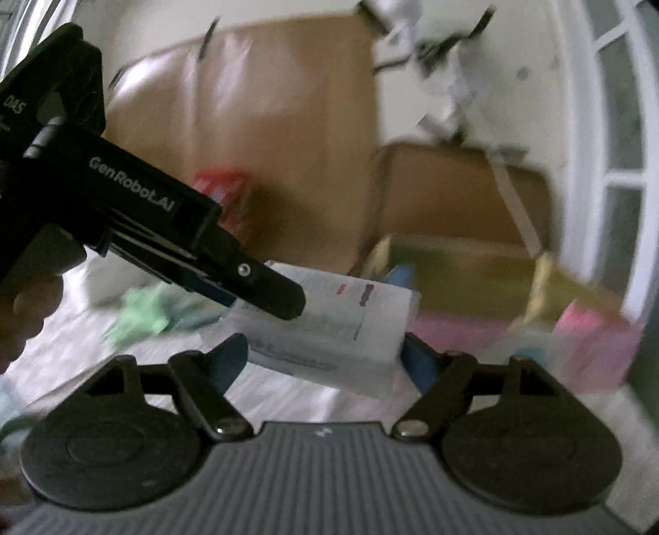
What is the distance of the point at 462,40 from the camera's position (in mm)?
441

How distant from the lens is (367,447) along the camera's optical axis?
0.051 m

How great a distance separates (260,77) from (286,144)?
173 millimetres

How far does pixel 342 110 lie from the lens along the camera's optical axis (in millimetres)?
552

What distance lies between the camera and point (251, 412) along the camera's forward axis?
0.210m

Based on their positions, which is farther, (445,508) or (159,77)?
(159,77)

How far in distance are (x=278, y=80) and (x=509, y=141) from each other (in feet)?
1.617

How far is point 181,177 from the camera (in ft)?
2.260

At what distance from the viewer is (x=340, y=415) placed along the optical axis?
0.686ft

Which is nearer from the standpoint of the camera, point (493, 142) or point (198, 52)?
point (493, 142)

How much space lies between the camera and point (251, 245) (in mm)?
618

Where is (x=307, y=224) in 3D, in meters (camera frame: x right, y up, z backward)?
(-0.034, 0.085, -0.634)

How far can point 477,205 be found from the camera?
0.510 meters

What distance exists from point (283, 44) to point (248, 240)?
44.1 cm

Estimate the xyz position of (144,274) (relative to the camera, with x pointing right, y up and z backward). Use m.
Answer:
(-0.284, -0.015, -0.427)

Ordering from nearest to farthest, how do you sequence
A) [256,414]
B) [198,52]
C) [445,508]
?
[445,508], [256,414], [198,52]

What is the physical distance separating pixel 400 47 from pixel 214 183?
0.467 metres
